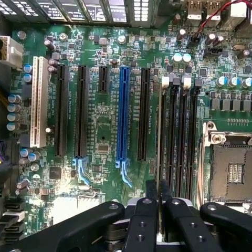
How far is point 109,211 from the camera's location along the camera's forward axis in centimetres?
9.8

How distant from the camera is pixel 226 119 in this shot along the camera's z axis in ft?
0.657

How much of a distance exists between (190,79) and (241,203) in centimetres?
13.4

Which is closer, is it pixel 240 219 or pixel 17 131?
pixel 240 219

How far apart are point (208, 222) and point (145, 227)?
0.115 ft

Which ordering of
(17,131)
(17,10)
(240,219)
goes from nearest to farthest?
(240,219)
(17,10)
(17,131)

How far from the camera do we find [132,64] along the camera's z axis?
20.5cm

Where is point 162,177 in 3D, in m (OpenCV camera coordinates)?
(0.036, 0.051, 0.202)

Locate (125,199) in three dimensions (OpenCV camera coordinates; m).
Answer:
(-0.001, 0.074, 0.207)

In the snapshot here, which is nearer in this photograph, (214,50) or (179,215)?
(179,215)

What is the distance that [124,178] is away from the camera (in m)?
0.191

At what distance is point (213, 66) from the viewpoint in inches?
7.90

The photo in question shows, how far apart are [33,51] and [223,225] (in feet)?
0.714

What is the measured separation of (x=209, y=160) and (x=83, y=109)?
0.134 metres

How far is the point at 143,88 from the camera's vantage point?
0.646ft

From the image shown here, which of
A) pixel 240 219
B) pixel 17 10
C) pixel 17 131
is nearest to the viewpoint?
pixel 240 219

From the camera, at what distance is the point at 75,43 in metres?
0.209

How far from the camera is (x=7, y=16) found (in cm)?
20.0

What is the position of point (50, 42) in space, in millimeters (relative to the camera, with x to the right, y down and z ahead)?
(-71, -79, 201)

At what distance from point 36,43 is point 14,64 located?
3.1 cm

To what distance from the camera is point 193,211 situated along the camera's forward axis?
0.103 m

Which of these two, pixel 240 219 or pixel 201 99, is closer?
pixel 240 219

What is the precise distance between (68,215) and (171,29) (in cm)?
21.0
